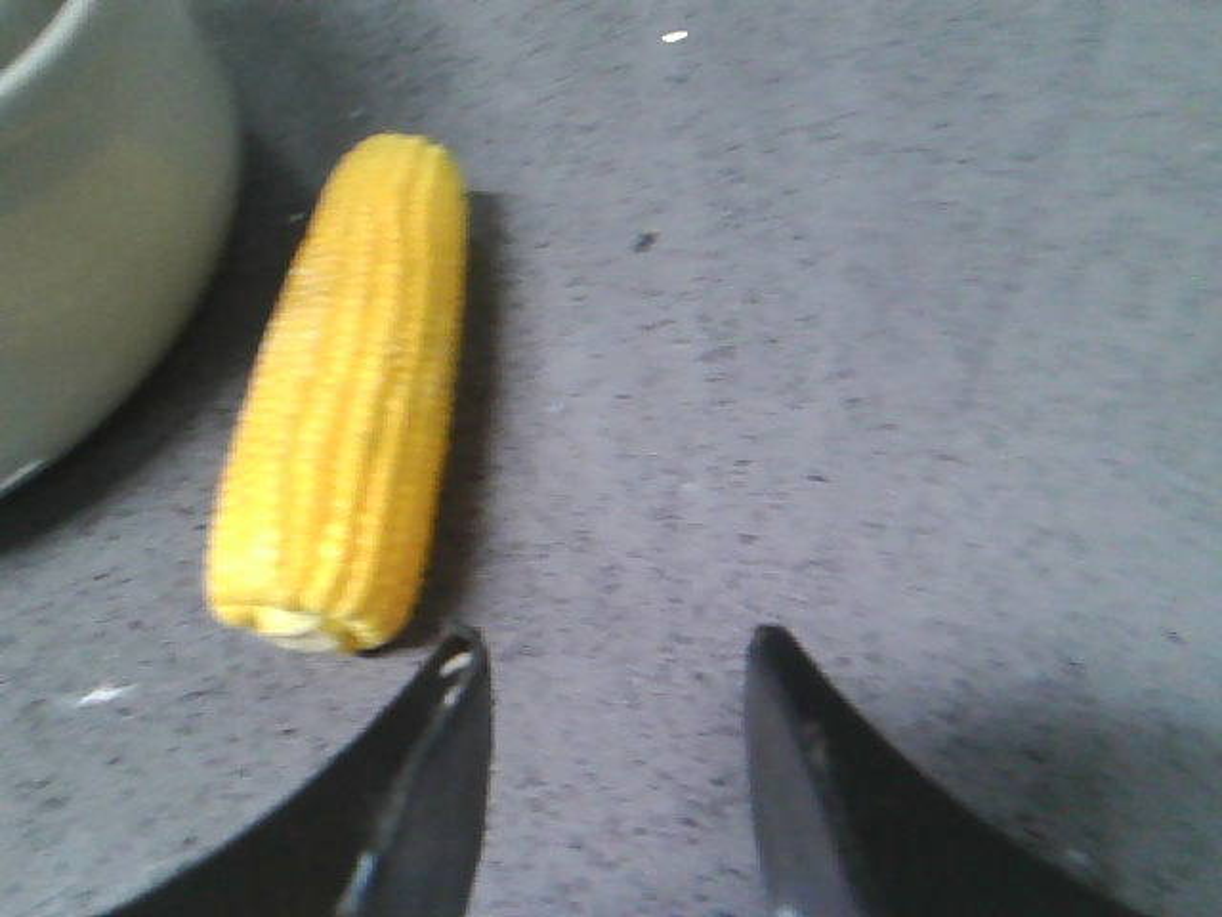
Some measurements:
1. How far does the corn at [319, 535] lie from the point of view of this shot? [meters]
0.216
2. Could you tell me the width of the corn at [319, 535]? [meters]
0.051
